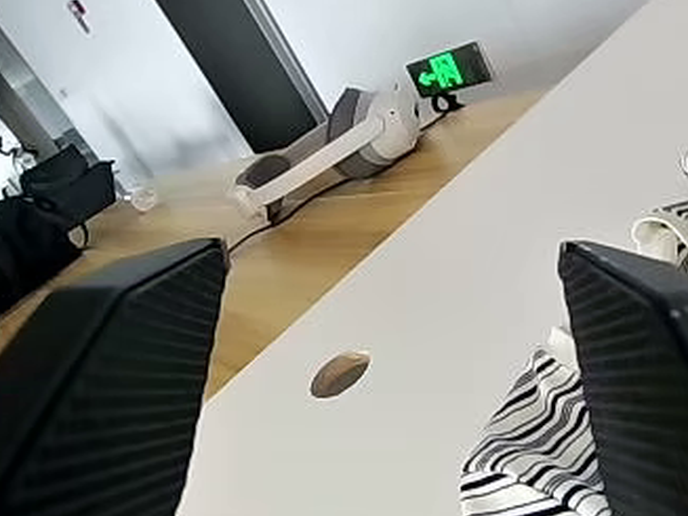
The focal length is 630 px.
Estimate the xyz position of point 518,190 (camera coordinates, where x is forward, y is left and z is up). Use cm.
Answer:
(55.5, -15.7, 6.1)

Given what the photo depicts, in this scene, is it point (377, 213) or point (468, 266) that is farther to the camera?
point (377, 213)

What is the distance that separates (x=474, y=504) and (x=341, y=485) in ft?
0.311

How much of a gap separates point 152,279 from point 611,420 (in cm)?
6.2

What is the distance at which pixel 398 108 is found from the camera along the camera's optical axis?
79.8cm

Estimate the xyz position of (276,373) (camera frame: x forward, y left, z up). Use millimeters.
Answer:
(508, 51, -89)

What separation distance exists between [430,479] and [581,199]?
0.265 m

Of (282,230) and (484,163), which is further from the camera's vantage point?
(282,230)

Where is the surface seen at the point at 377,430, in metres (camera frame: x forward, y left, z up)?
(0.380, -0.020, -0.101)

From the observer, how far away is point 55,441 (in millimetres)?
64

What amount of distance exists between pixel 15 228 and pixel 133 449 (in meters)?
1.501

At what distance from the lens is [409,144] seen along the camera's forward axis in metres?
0.810

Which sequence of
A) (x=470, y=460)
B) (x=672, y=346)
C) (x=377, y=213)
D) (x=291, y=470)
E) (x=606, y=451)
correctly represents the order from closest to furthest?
(x=672, y=346) < (x=606, y=451) < (x=470, y=460) < (x=291, y=470) < (x=377, y=213)

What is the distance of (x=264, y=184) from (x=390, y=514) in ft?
1.972

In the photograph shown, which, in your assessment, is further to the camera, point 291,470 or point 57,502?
point 291,470

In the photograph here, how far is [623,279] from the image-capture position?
0.077 meters

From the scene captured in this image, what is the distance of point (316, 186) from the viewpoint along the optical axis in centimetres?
88.5

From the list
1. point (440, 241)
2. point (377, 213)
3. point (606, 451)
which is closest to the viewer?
point (606, 451)

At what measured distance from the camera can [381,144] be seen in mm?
796

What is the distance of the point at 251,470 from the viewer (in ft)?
1.363

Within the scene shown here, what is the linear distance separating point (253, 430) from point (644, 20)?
71.3 centimetres

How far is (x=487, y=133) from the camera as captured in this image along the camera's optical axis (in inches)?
29.43

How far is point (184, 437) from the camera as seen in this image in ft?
0.291
